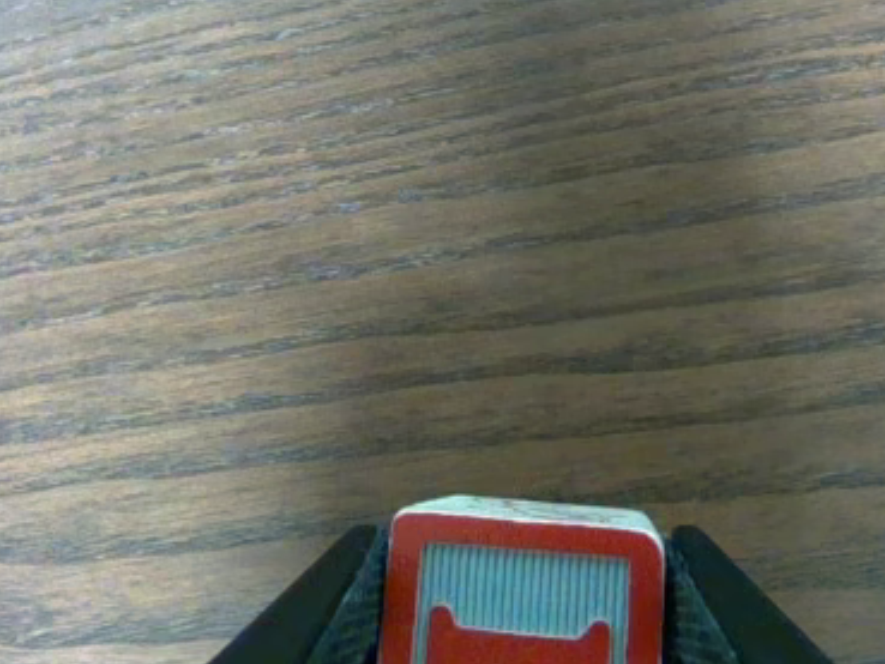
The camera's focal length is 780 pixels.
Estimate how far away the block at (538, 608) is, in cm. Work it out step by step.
Actual span ≈ 3.0 cm
Edge pixels: (384, 608), (663, 608)
Apparent span = 663 − 384 = 279 px
Depth = focal length × actual span ÷ apparent span = 780 × 3.0 ÷ 279 = 8.4 cm
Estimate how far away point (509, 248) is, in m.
0.124
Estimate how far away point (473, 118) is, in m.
0.129
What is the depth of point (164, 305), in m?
0.129
